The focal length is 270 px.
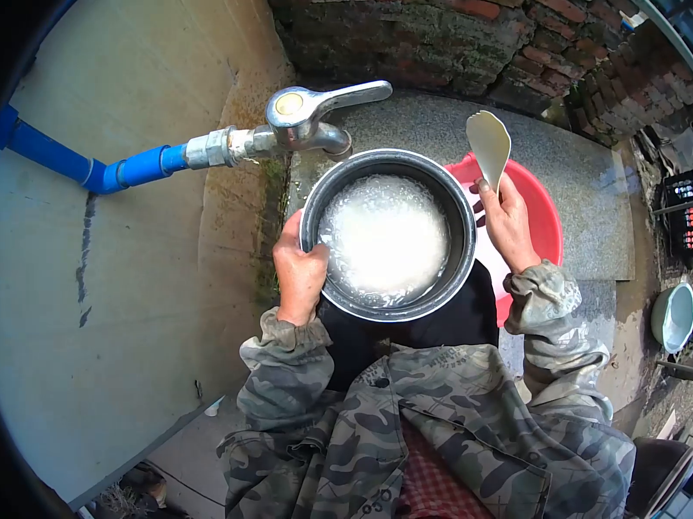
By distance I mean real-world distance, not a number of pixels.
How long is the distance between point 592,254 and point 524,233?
2.642ft

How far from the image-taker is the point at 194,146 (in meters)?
0.154

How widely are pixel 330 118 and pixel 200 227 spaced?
1.841ft

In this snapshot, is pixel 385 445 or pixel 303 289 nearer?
pixel 385 445

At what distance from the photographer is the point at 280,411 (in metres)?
0.280

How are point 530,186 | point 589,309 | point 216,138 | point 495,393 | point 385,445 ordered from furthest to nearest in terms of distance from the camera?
1. point 589,309
2. point 530,186
3. point 495,393
4. point 385,445
5. point 216,138

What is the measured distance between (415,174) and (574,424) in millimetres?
414

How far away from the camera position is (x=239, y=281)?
1.579 feet

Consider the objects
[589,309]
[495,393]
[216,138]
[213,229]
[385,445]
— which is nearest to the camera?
[216,138]

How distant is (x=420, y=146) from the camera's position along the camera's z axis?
72.1 cm

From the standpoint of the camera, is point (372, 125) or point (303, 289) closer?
point (303, 289)

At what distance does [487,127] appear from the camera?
0.256m

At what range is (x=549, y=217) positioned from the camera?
53.7 centimetres

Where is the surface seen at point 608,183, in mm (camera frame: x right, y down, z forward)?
(1096, -345, 686)

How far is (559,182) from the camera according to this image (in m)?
0.694

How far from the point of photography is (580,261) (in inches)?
26.52

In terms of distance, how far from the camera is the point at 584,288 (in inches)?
26.18

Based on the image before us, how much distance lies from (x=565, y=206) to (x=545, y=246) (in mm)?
326

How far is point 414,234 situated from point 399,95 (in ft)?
1.959

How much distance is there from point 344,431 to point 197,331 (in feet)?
0.802

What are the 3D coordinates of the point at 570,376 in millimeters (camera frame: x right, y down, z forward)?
(259, 141, 209)

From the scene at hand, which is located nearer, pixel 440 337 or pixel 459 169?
pixel 440 337

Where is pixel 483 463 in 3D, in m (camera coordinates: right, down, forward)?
(0.111, 0.178, 0.157)
